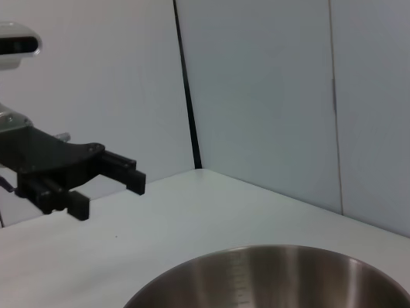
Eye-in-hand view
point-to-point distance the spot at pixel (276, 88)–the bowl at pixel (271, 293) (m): 0.404
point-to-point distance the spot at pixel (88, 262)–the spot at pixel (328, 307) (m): 0.370
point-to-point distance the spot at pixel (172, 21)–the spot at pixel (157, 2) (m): 0.046
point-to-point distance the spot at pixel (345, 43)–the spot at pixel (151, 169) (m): 0.501
